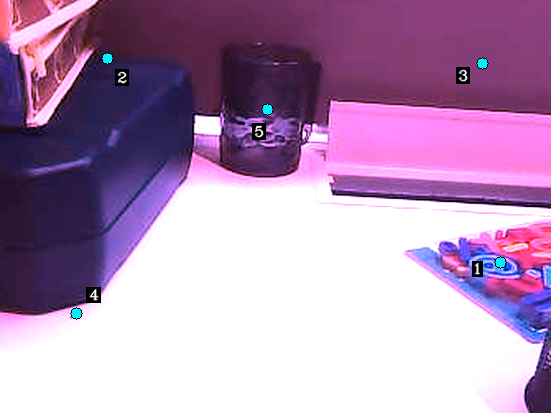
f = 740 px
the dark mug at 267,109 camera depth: 63.9cm.
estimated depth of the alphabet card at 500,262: 50.6cm.
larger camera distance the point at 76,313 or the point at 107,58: The point at 107,58.
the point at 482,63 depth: 70.8cm.
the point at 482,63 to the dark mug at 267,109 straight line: 21.6cm.
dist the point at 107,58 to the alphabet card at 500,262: 34.8cm.
